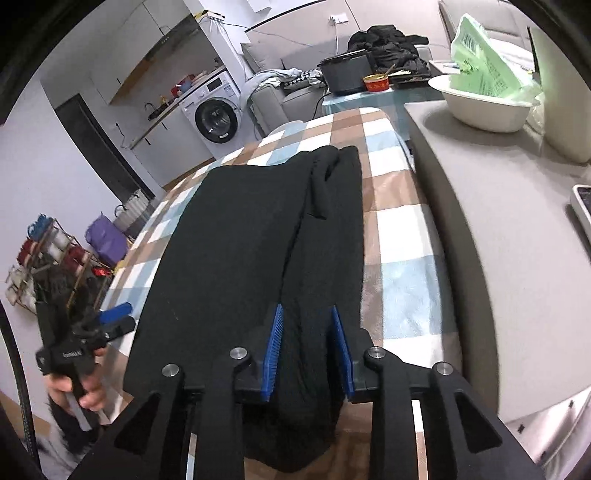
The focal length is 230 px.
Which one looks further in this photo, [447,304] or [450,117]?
[450,117]

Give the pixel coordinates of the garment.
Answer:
(236, 259)

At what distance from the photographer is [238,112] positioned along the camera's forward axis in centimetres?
176.7

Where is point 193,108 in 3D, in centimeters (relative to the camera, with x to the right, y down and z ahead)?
(-112.8, -148.9, 175.4)

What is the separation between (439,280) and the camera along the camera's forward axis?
15.1cm

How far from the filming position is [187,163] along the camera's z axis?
243.8 centimetres

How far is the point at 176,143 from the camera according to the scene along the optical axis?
219.9cm

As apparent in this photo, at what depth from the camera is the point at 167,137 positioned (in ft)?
6.987

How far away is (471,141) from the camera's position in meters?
0.155

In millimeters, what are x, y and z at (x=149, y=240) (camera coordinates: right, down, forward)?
(-399, -35, 482)

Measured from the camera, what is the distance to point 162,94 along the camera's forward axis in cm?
198.6

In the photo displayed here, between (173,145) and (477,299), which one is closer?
(477,299)

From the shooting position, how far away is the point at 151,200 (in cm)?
264.2

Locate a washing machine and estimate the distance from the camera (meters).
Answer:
[214,118], 1.903 meters

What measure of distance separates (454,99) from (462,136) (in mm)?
41

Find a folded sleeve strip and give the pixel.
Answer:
(332, 229)

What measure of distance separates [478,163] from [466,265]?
9.4 cm

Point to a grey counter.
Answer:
[499, 236]

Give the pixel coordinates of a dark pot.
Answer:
[345,74]

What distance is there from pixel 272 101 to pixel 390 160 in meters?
1.684

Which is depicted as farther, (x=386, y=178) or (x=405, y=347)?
(x=386, y=178)

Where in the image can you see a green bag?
[484, 92]

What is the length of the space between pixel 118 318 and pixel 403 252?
1.361 ft
